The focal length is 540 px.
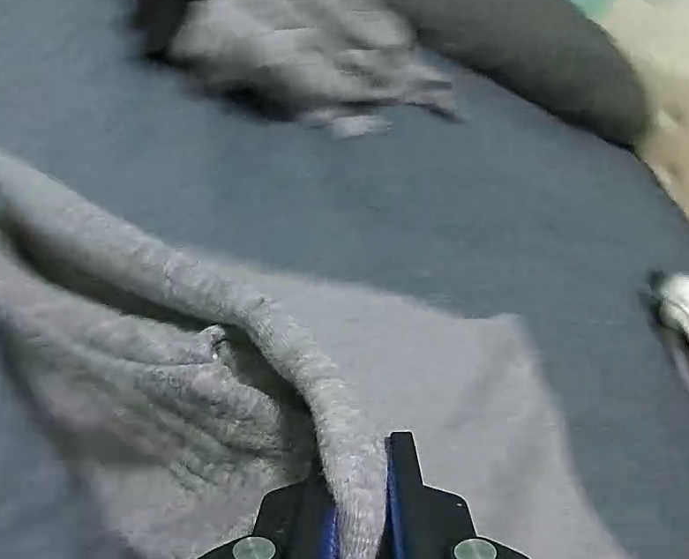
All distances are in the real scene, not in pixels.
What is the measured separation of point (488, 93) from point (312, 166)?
54.1cm

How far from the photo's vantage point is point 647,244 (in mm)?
840

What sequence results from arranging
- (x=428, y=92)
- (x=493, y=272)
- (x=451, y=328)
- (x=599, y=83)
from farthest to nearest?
(x=599, y=83) → (x=428, y=92) → (x=493, y=272) → (x=451, y=328)

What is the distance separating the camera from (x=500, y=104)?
3.009 feet

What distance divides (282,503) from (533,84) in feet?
3.37

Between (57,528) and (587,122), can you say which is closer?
(57,528)

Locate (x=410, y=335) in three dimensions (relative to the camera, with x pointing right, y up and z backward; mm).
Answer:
(50, -42, -411)

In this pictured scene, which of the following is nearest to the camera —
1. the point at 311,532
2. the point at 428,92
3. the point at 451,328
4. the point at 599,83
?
the point at 311,532

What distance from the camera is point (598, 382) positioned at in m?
0.51

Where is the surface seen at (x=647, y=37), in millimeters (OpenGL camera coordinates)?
(727, 600, -1090)

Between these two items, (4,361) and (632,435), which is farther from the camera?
(632,435)

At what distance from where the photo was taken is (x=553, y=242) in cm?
66.5

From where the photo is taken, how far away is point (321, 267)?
0.43m

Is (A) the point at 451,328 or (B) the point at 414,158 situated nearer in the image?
(A) the point at 451,328

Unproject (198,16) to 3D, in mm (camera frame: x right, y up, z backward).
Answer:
(-140, 251, -465)

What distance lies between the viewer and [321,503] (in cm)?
9.2

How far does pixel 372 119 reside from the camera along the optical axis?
2.146 feet

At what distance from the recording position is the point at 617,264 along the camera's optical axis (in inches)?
28.44

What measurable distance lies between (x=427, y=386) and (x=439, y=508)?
298 mm

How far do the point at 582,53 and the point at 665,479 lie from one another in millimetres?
829

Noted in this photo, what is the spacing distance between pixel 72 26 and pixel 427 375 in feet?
1.64

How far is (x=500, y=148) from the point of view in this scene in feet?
2.60

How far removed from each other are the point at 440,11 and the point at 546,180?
34.5 centimetres
